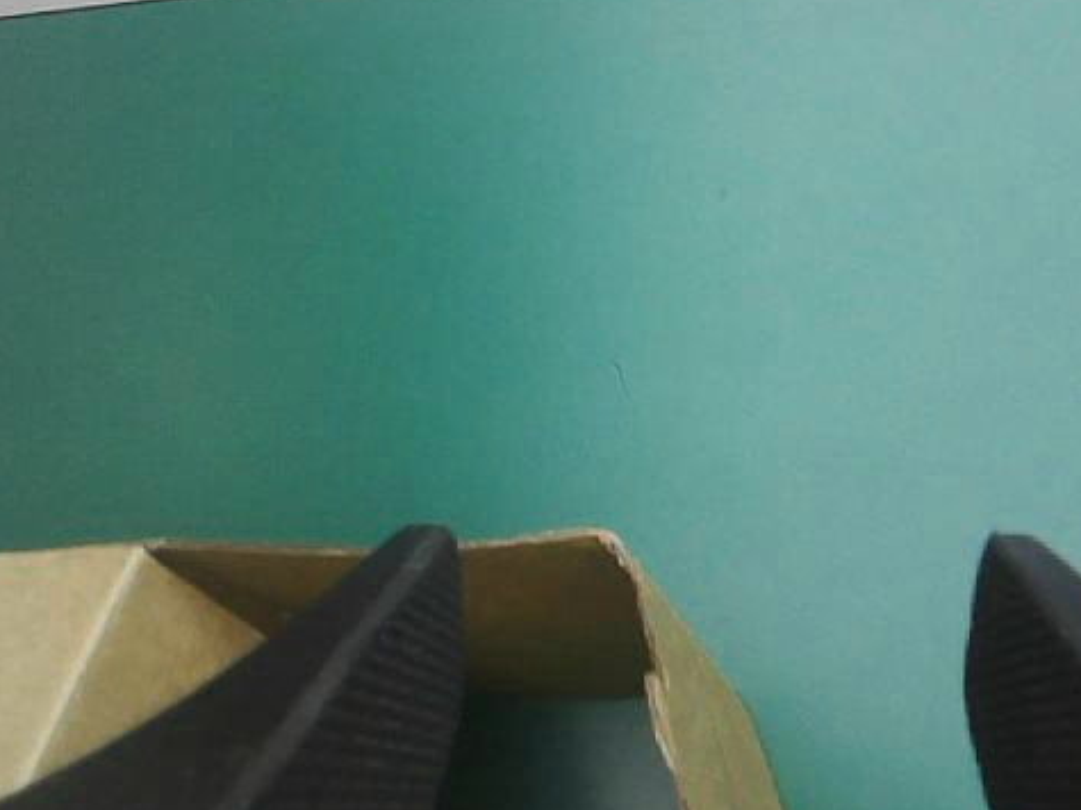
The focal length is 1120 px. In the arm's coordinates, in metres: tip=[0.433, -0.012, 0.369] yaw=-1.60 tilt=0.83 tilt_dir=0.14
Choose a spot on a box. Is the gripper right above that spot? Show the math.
Box: pixel (611, 786)
Spot straight below the gripper: (849, 787)
Error right in the picture ≈ -0.080 m
Error up in the picture ≈ 0.000 m
Picture right, in the arm's axes = (cos(yaw), sin(yaw)) = (cos(-1.60), sin(-1.60)) = (-0.029, -1.000)
Picture up, in the arm's axes = (-sin(yaw), cos(yaw)) = (1.000, -0.029)
Move = error right * picture right + error up * picture up = -0.080 * (-0.029, -1.000) + 0.000 * (1.000, -0.029) = (0.002, 0.080) m
Target = tip + move = (0.433, -0.012) + (0.002, 0.080) = (0.435, 0.068) m
Distance to move = sqrt(0.002^2 + 0.080^2) = 0.080 m
Lined up (within 0.02 m)? 0.080 >= 0.02, so no
